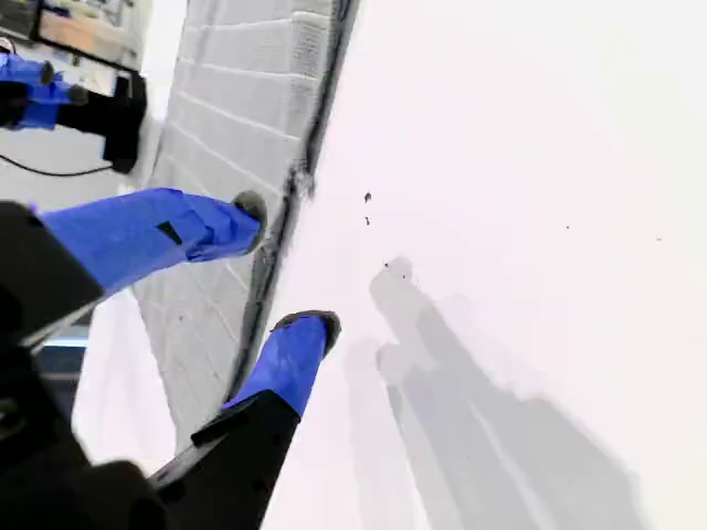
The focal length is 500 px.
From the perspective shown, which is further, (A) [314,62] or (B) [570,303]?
(A) [314,62]

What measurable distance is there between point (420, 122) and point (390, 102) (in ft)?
0.067

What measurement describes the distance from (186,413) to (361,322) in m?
0.176

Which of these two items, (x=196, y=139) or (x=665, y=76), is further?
(x=196, y=139)

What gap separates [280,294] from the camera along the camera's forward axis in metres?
0.217

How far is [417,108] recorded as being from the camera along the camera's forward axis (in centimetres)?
15.7

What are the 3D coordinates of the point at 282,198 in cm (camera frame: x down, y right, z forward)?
(-2.9, -3.3, 21.8)

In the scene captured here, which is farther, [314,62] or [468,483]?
[314,62]

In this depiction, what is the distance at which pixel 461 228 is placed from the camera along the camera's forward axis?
0.133 m

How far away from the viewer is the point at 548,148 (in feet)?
0.378

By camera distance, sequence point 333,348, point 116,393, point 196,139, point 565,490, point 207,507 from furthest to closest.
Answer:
point 116,393 → point 196,139 → point 333,348 → point 565,490 → point 207,507

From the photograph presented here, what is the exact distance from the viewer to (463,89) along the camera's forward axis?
14.1cm

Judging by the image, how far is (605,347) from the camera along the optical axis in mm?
98

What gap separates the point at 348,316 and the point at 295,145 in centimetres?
8.4

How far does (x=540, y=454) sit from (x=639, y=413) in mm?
23

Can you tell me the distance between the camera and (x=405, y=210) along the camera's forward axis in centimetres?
15.3

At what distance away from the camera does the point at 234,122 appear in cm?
28.9

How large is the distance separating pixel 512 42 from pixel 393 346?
0.292 ft

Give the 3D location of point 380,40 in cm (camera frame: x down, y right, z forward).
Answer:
(-8.1, 0.8, 18.1)

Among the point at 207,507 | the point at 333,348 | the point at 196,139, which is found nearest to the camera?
the point at 207,507

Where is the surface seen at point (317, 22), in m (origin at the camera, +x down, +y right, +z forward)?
(-0.100, -0.017, 0.208)

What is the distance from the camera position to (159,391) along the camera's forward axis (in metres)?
0.355

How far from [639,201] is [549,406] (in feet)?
0.148
